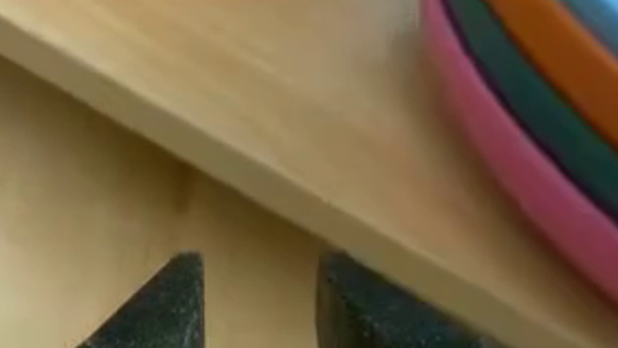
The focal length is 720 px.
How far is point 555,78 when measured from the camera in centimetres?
13.9

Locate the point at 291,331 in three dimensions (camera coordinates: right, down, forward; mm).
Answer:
(-5, 40, 186)

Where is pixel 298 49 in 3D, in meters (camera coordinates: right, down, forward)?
(-0.003, -0.033, 0.188)

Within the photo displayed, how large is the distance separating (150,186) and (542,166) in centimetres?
10.5

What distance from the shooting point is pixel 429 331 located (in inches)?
3.17

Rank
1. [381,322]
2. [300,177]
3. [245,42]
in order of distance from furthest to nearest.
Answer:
1. [245,42]
2. [300,177]
3. [381,322]

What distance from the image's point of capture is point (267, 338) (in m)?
0.181

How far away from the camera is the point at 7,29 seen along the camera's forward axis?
16.0 cm

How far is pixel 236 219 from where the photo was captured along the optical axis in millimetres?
203

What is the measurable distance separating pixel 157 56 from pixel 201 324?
0.095 m

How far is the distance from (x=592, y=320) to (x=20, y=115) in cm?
15.6

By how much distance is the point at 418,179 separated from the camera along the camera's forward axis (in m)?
0.170

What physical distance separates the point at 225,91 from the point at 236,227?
0.048 meters

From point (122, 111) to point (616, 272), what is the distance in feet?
0.353

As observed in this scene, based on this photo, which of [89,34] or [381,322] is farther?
[89,34]

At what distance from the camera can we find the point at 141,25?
17.4 cm

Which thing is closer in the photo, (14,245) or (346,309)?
(346,309)

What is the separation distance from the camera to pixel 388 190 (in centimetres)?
16.4

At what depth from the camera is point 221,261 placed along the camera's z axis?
192 millimetres

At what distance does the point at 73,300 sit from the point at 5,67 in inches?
3.34

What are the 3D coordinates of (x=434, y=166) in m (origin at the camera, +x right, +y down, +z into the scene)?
(0.029, -0.002, 0.176)

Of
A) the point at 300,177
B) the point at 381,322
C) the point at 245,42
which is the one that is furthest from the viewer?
the point at 245,42

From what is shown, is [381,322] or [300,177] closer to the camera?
[381,322]
